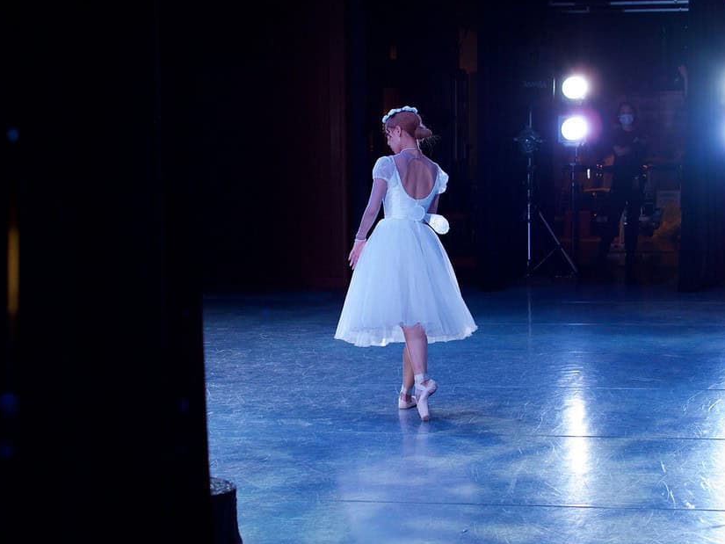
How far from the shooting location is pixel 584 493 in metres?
3.50

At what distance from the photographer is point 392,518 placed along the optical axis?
129 inches

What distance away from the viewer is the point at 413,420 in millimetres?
4701

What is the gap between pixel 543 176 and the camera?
12.5 meters

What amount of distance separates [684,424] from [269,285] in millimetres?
6340

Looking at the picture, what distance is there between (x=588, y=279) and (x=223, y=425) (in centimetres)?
708

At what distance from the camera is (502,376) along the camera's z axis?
572 cm

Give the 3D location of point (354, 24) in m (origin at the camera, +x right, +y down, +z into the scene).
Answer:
(-0.08, -2.38, 9.98)

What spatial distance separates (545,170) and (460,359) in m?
6.65

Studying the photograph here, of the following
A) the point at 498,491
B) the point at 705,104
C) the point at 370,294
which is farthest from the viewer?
the point at 705,104

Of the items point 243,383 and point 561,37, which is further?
point 561,37

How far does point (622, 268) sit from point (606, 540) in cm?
936

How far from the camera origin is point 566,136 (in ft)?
39.0

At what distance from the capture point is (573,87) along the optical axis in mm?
13637

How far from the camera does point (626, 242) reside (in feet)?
38.9

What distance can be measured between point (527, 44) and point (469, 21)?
1.83m

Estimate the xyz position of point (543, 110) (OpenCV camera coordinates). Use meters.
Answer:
(2.36, -2.11, 13.50)

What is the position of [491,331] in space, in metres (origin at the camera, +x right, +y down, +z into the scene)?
(0.92, 0.43, 7.42)

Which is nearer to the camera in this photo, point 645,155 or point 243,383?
point 243,383

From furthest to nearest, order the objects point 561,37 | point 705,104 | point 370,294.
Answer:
point 561,37, point 705,104, point 370,294

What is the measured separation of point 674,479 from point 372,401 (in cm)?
179

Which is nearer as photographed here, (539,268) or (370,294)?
(370,294)

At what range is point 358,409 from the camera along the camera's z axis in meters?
4.89
